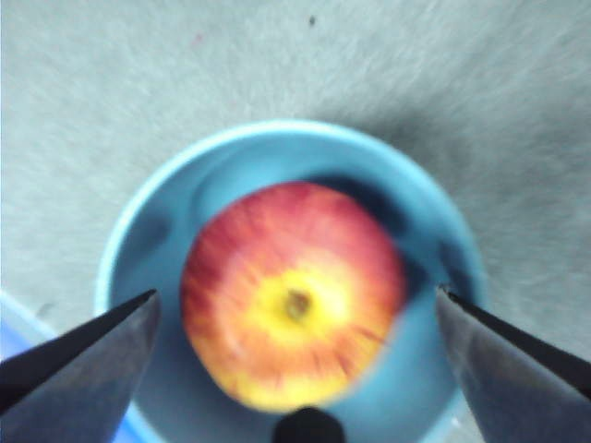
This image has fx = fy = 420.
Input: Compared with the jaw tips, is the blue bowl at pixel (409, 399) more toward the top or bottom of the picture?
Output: bottom
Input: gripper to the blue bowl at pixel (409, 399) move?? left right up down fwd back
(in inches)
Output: 1.4 inches right, then 1.4 inches down, then 0.2 inches back
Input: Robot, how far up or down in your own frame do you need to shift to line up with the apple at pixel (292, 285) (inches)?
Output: 0.4 inches up
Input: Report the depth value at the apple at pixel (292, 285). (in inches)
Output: 4.8 inches
